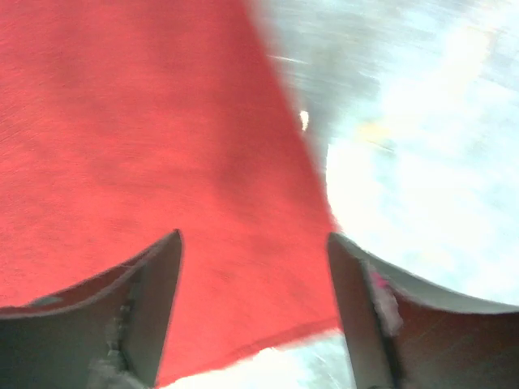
Sideways distance, fingertips to the red fabric seen at (148, 125), in millimetres?

It comes to 60 mm to the left.

what's the forward distance to the red fabric seen at (148, 125) from the fingertips along the approach axis
Report lengths in millimetres.

Estimated 67 mm.

